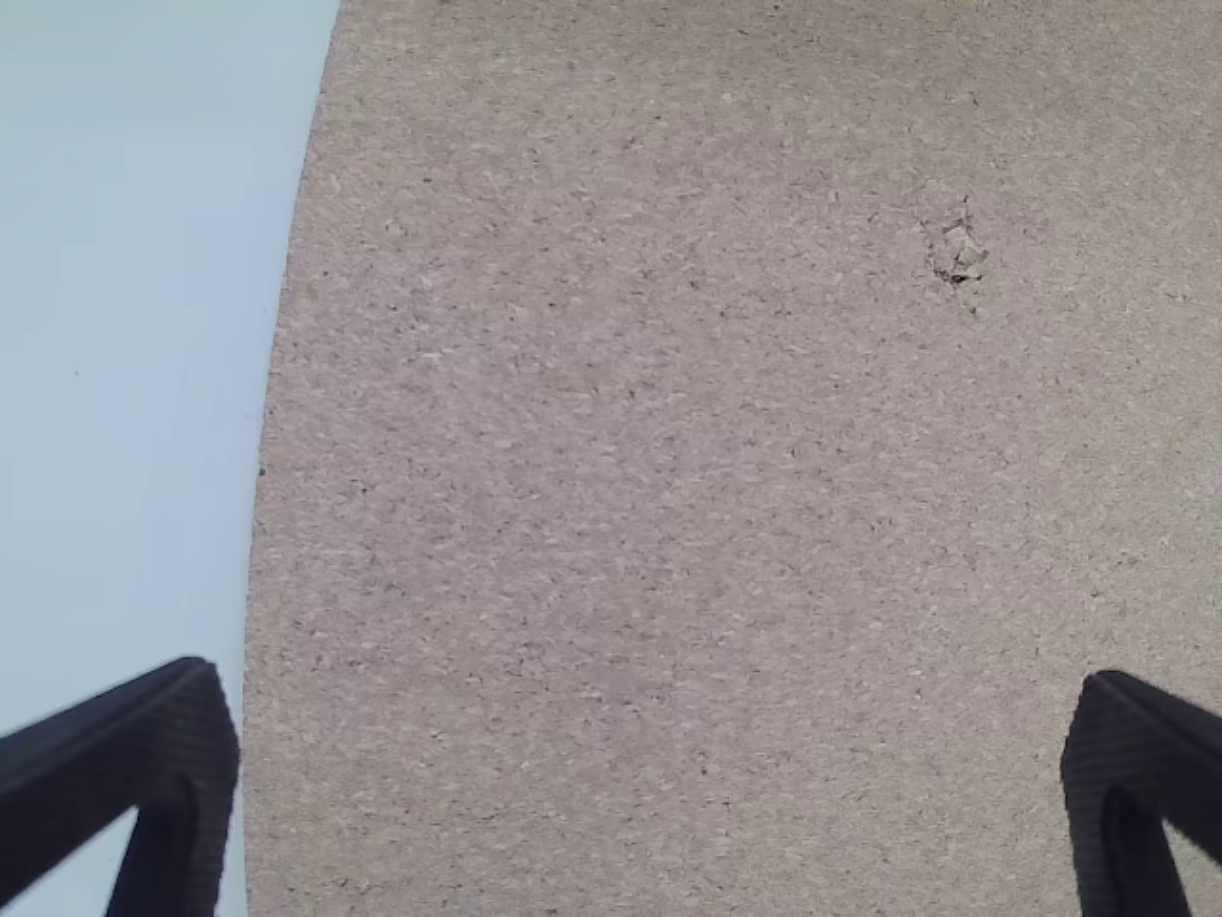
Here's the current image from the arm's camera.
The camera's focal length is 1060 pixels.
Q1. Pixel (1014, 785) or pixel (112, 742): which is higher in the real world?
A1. Pixel (112, 742)

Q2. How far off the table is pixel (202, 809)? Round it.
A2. Roughly 9 centimetres

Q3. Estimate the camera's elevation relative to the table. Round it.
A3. Roughly 18 centimetres

